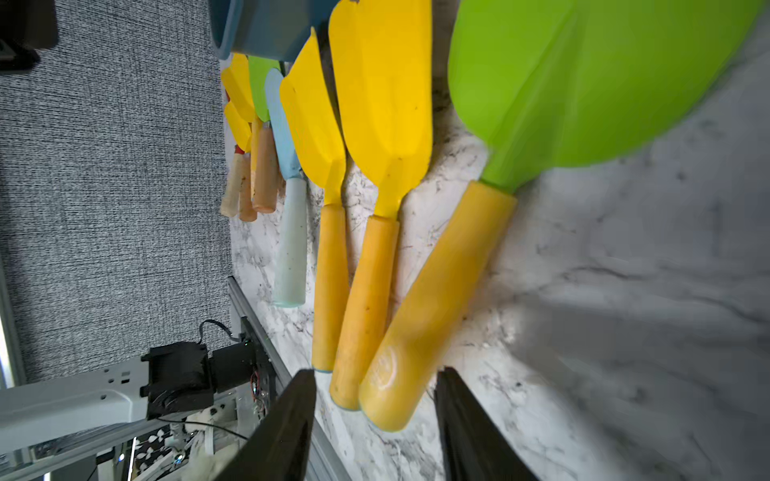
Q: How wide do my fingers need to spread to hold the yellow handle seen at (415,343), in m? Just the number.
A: 0.020
